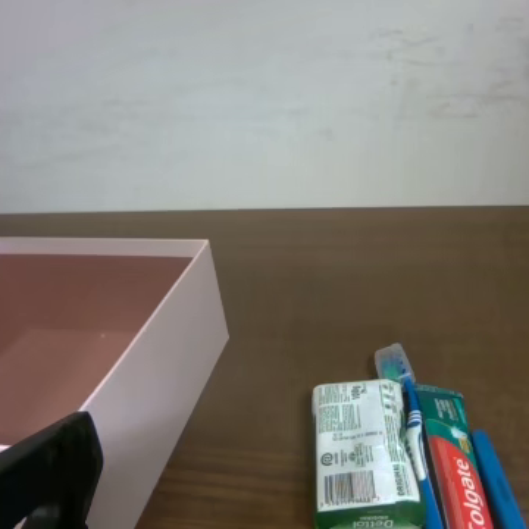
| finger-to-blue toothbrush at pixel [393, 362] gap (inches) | 10.2 |
